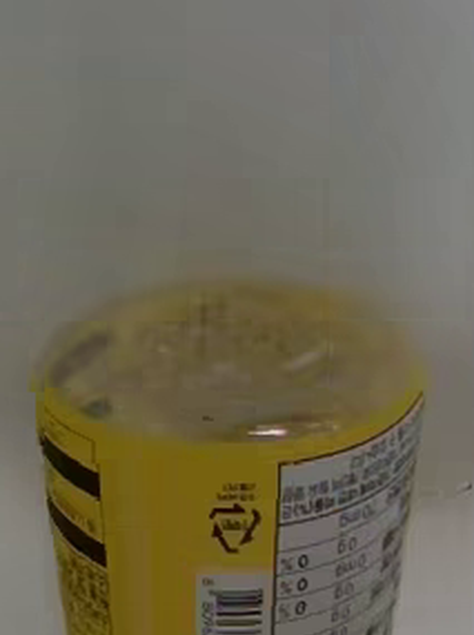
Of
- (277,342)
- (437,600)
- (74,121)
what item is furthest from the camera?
(437,600)

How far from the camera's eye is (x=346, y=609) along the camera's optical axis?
0.13 meters

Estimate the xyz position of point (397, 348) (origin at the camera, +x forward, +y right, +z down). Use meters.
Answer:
(0.171, 0.030, 0.006)

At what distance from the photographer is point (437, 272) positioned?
0.17 m

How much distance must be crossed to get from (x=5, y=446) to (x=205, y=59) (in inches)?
3.87

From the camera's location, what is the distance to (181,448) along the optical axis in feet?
0.38

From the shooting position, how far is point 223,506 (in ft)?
0.39

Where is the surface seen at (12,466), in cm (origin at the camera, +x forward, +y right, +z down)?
(20.4, -5.4, 3.5)

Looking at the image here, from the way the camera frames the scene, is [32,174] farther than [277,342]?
Yes

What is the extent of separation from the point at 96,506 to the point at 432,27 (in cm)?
9.2

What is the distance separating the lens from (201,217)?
6.71 inches

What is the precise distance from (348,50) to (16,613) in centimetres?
16.0

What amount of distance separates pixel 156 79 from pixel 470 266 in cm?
6.5

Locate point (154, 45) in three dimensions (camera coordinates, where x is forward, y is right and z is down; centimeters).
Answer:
(16.1, -1.5, -4.6)

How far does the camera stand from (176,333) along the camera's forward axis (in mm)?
149

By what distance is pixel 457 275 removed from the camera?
6.46 inches

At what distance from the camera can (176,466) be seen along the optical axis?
116 millimetres

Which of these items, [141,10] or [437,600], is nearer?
[141,10]

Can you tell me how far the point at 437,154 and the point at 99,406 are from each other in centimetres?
7.4

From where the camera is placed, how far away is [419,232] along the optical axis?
163 mm

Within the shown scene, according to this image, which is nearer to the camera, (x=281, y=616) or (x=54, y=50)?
(x=281, y=616)

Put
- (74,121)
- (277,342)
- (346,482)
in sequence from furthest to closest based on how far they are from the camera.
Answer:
(74,121) → (277,342) → (346,482)
